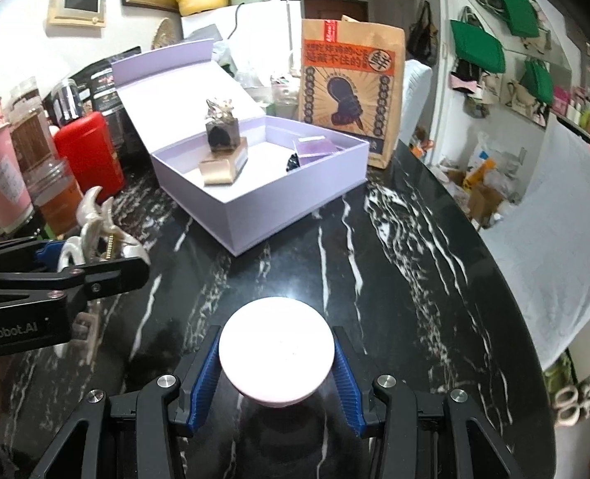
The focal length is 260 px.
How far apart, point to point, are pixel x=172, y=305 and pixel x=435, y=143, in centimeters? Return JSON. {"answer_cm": 216.1}
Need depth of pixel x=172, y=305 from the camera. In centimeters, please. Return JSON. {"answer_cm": 19.5}
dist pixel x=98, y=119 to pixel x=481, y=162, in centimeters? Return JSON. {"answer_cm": 217.4}
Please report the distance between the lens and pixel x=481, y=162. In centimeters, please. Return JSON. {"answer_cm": 151.1}
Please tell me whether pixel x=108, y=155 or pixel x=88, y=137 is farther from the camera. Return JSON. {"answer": "pixel x=108, y=155"}
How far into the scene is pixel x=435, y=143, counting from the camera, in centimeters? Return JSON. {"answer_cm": 173.9}
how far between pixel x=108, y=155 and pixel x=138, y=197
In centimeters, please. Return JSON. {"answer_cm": 9.7}
